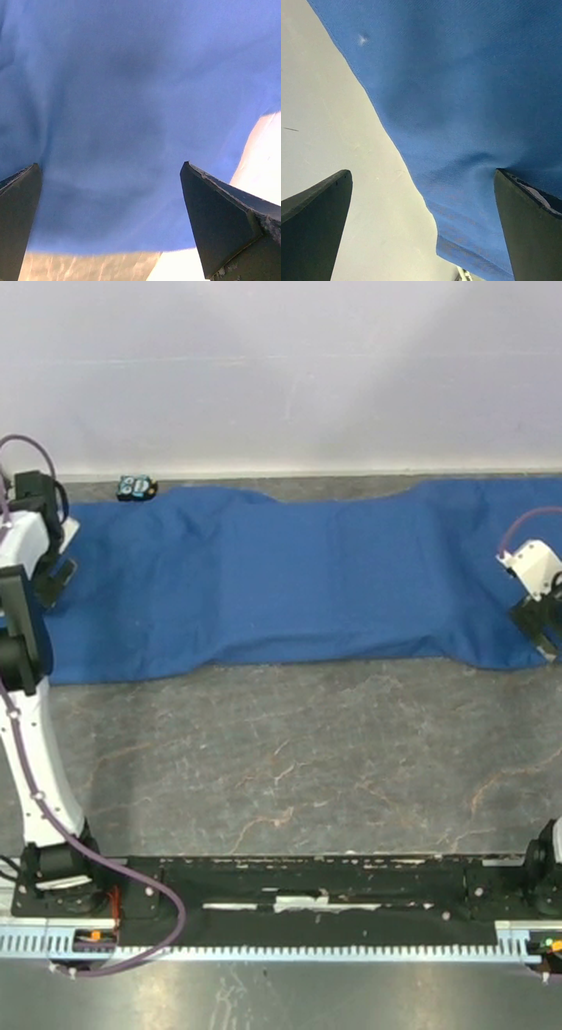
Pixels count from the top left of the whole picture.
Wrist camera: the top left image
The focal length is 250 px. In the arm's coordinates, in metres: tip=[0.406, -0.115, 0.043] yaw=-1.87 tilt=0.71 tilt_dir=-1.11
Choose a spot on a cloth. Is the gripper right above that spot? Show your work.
Cloth: pixel (100, 88)
Going straight down, the gripper lands at: (87, 150)
Offset right in the picture ≈ 0.013 m
Offset up in the picture ≈ 0.041 m
Picture right, in the arm's axes = (cos(yaw), sin(yaw)) = (cos(-1.87), sin(-1.87)) = (-0.295, -0.956)
Picture up, in the arm's axes = (-sin(yaw), cos(yaw)) = (0.956, -0.295)
Move = offset right * picture right + offset up * picture up = 0.013 * (-0.295, -0.956) + 0.041 * (0.956, -0.295) = (0.035, -0.025) m
Goal = tip + move = (0.406, -0.115) + (0.035, -0.025) = (0.441, -0.140) m
Distance to move = sqrt(0.035^2 + (-0.025)^2) = 0.043 m
Lined up (within 0.02 m)? 0.043 >= 0.02, so no
